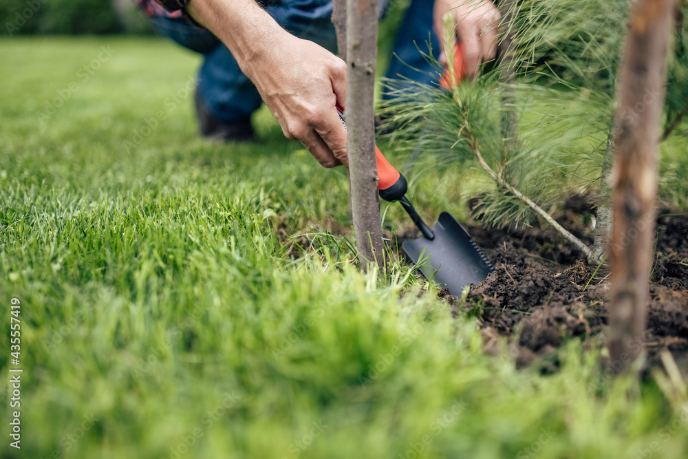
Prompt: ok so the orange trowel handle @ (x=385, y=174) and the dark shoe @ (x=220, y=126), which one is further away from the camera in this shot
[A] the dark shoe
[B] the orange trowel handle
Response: A

